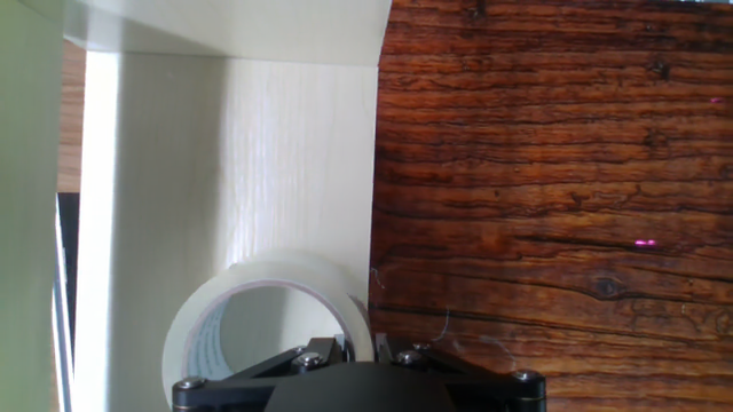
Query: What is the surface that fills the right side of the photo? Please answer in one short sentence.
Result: It is a dark reddish-brown wooden surface with visible grain.
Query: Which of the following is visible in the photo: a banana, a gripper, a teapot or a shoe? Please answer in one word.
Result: Gripper
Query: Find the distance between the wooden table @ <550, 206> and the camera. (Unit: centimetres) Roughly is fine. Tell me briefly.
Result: Depth: 57 cm.
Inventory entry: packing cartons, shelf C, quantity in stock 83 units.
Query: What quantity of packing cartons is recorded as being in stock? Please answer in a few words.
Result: 83 units
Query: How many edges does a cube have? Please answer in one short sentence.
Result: A cube has twelve edges.
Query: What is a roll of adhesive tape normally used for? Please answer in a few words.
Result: Sealing or sticking things together
